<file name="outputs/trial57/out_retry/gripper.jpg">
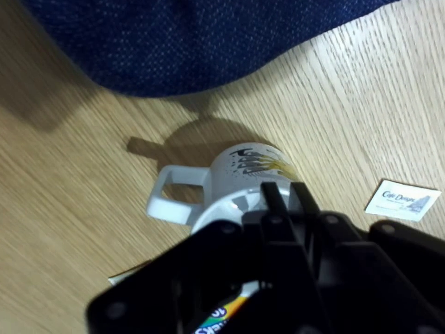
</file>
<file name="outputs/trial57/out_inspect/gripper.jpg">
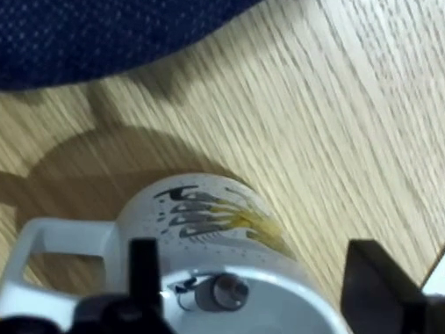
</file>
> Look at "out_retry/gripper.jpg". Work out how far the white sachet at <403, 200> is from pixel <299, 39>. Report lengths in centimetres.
That's roughly 18.5cm.
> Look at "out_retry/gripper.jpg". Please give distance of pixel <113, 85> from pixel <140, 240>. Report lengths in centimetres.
It's about 18.4cm.
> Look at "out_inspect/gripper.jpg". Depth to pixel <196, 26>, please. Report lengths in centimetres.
Close to 22.2cm.
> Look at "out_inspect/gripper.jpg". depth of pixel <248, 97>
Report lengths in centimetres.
It's about 27.2cm away.
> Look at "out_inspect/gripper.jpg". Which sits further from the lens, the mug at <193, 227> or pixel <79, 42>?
Probably the mug at <193, 227>.
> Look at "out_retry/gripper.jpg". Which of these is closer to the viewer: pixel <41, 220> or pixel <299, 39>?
Should be pixel <299, 39>.
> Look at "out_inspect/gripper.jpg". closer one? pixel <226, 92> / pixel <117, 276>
Closer: pixel <117, 276>
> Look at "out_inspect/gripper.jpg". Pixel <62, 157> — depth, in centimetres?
Approximately 27.2cm.
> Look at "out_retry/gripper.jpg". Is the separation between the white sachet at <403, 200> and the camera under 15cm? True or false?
False
